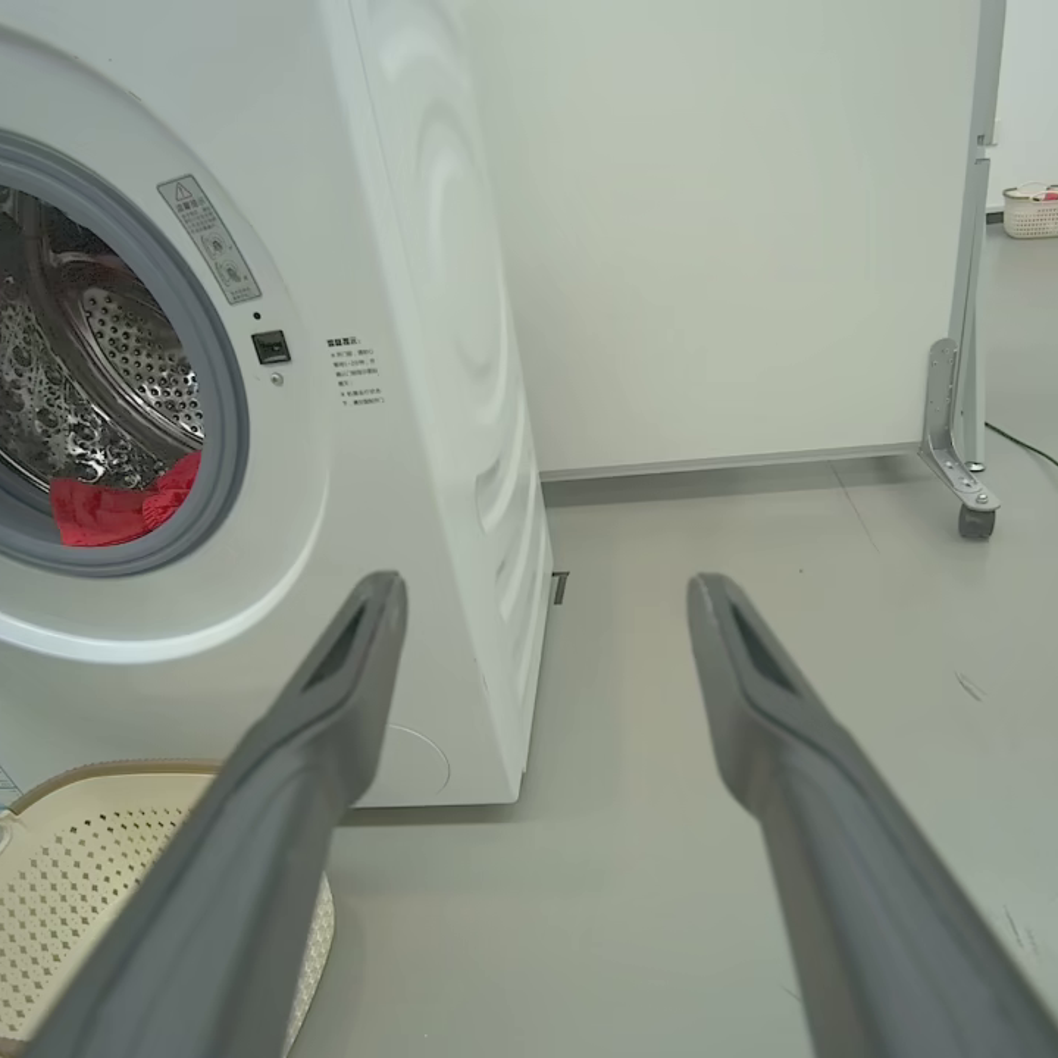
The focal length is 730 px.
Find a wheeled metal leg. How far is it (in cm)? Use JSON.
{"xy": [979, 501], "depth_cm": 87.2}
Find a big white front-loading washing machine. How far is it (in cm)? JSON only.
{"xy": [116, 210], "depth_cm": 42.5}
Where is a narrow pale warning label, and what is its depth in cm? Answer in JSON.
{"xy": [182, 193], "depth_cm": 41.4}
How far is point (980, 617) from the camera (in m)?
0.764
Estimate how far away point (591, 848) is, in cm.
60.0
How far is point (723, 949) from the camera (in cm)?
50.8
